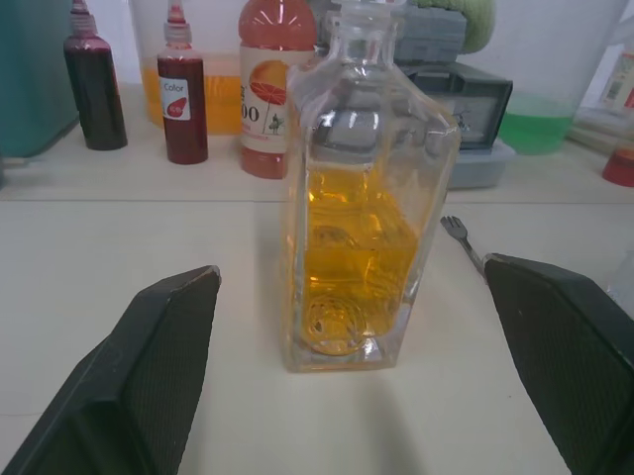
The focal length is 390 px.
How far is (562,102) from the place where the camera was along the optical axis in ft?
1.431

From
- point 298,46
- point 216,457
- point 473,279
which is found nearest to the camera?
point 216,457

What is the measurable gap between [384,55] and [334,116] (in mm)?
42

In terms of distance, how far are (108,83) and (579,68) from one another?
0.484 m

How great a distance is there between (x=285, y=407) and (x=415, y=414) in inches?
2.11

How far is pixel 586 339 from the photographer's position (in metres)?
0.064

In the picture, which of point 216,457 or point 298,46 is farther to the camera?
point 298,46

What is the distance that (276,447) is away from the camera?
0.469 feet

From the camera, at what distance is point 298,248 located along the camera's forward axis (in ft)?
0.488

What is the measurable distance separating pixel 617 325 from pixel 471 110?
1.051ft

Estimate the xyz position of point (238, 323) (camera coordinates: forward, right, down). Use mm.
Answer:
(196, -39, 43)

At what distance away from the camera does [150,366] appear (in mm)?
63

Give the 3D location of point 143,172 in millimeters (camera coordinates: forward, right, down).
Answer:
(338, -151, -57)

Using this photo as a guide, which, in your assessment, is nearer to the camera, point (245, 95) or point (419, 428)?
point (419, 428)

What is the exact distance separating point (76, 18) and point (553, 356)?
16.36 inches

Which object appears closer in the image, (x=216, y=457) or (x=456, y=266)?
(x=216, y=457)

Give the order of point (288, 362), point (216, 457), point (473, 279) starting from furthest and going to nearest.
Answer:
point (473, 279) → point (288, 362) → point (216, 457)

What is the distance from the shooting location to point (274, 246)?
255 mm

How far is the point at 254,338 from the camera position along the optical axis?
0.617 ft

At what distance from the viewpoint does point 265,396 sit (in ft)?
0.531

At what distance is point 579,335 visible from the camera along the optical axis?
0.066 meters

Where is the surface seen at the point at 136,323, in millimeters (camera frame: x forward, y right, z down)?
(68, -31, 15)
